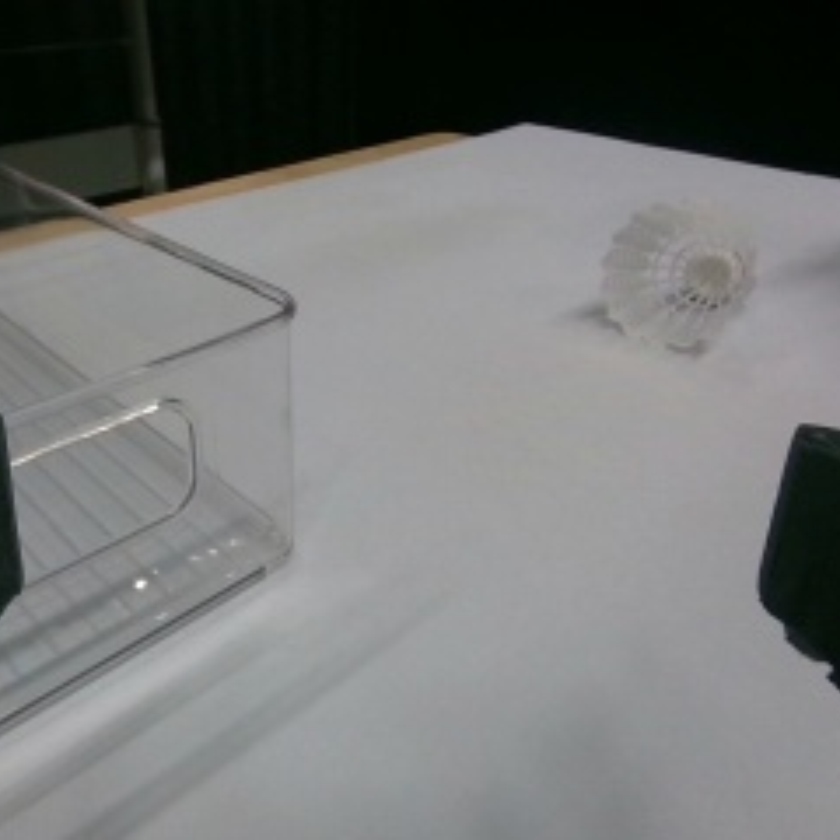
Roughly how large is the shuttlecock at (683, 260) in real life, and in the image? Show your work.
Physical size ≈ 5.9 cm
Endpoints: (652, 340), (704, 210)
Size in pixels = √((704 - 652)² + (340 - 210)²) = 140 px
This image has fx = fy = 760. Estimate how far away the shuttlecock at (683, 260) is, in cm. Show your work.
Depth = focal length · physical size / size in pixels = 760 · 5.9 / 140 = 32.0 cm
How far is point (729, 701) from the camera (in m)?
0.18
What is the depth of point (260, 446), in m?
0.19
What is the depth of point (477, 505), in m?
0.24
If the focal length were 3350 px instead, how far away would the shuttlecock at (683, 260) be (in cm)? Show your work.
Depth = focal length · physical size / size in pixels = 3350 · 5.9 / 140 = 141.2 cm
